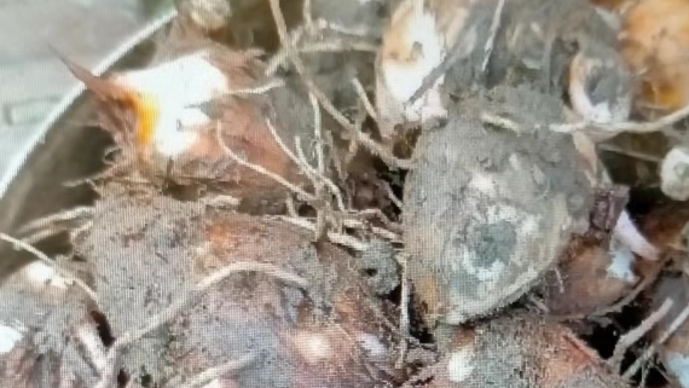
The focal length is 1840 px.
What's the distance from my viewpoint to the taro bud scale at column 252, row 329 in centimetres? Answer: 42.9
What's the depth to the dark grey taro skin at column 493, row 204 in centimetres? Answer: 42.1
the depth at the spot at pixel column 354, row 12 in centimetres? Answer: 47.4
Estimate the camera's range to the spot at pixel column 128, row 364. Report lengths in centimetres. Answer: 44.6
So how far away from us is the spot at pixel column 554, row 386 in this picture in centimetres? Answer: 43.0
